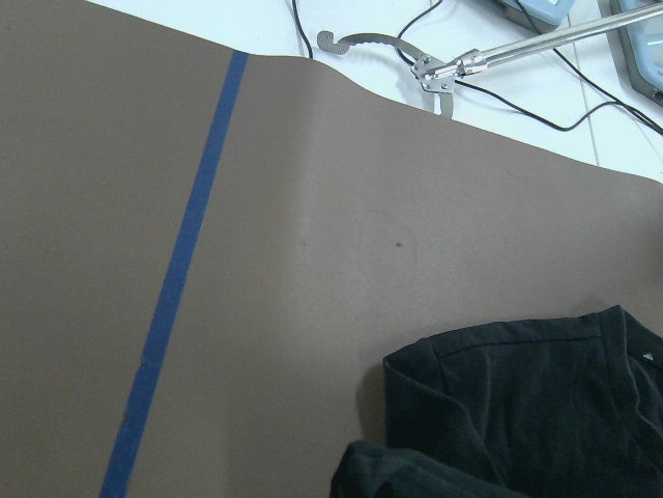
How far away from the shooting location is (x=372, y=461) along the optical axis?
174mm

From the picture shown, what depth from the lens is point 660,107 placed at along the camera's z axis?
64.9 centimetres

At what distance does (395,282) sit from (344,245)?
3.7 cm

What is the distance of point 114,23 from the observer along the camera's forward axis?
0.986 feet

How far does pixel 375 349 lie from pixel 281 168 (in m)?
0.12

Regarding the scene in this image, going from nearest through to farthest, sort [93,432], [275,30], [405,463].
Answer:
[405,463]
[93,432]
[275,30]

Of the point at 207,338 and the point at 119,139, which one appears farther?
the point at 119,139

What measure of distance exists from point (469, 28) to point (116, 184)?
50.4 cm

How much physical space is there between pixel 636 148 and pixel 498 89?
195mm

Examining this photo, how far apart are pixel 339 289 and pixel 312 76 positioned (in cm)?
15.4

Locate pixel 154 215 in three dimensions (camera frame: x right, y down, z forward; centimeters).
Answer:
(-9.3, -1.9, 25.4)

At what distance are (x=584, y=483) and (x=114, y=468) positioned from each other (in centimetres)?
23.6

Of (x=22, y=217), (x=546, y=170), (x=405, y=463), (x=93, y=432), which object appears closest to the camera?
(x=405, y=463)

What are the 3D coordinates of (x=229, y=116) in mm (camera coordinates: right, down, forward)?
(-63, -83, 295)

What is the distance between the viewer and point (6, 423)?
195 mm

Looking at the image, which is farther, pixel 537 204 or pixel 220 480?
pixel 537 204

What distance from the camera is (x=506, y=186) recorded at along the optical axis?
34.2cm

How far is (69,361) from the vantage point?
8.36 inches

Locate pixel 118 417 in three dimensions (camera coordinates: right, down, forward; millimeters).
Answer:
(-92, 72, 209)

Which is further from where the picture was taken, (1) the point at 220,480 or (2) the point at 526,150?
(2) the point at 526,150

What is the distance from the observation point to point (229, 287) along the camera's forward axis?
0.25 metres

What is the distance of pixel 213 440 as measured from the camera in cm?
21.6

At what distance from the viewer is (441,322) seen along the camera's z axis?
11.00 inches
